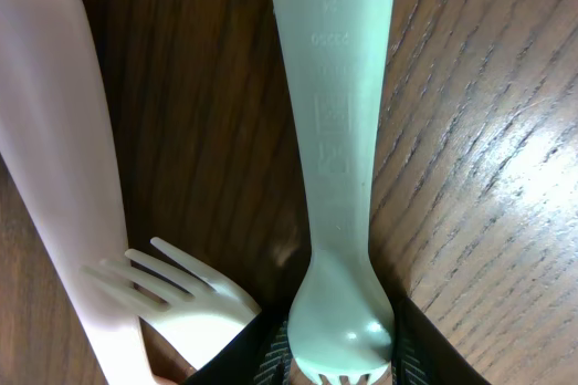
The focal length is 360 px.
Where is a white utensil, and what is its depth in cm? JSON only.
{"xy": [333, 27], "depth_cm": 5.5}
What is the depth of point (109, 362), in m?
0.091
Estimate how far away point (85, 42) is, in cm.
5.8
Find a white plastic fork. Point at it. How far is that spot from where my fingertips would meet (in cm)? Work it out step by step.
Where the fingertips would meet: at (339, 324), depth ≈ 9.5 cm
White plastic fork: at (207, 310), depth ≈ 8.4 cm
Ahead = object depth - fingertip depth = 8.4 - 9.5 = -1.1 cm
Right of the fingertips ≈ -3.1 cm
Down from the fingertips ≈ -0.7 cm
Distance = √(ahead² + right² + down²) = √((-1.1)² + (-3.1)² + (-0.7)²) = 3.4 cm
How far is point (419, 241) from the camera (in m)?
0.082
